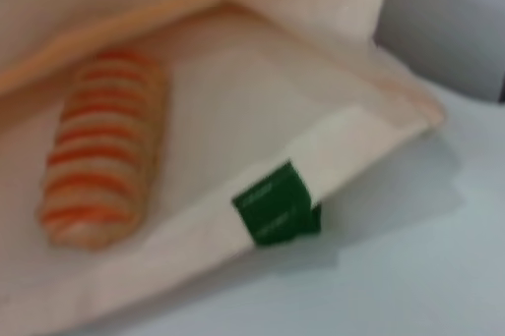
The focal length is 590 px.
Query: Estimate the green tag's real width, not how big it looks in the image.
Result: 0.037 metres
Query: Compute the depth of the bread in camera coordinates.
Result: 0.342 metres
